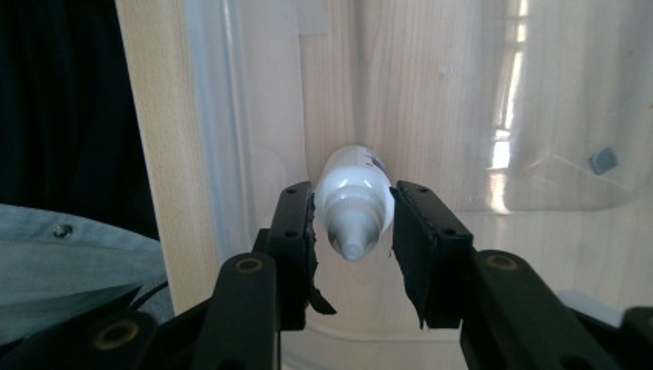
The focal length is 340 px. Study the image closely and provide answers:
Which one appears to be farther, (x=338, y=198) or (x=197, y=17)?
(x=197, y=17)

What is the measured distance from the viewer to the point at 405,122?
16.6cm

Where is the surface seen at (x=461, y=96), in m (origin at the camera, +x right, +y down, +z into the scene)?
(0.065, -0.043, 0.161)

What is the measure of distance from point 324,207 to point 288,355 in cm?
15.2

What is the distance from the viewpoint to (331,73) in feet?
0.53

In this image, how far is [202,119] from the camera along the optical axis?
0.17 meters

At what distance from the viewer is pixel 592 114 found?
0.521 ft

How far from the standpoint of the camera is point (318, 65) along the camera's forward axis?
0.533 ft

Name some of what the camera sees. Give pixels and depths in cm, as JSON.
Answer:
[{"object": "small white squeeze bottle", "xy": [350, 181], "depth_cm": 10.3}]

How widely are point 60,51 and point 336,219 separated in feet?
0.61

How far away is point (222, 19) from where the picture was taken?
160 millimetres

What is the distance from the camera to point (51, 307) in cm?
27.6

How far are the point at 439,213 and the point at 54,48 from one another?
21.0 cm

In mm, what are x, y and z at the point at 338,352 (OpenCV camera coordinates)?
(8, 105, 209)

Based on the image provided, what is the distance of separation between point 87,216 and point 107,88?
0.313 feet

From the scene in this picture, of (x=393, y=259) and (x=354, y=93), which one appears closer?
(x=354, y=93)

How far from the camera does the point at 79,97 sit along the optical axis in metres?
0.19

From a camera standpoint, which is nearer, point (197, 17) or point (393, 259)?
point (197, 17)
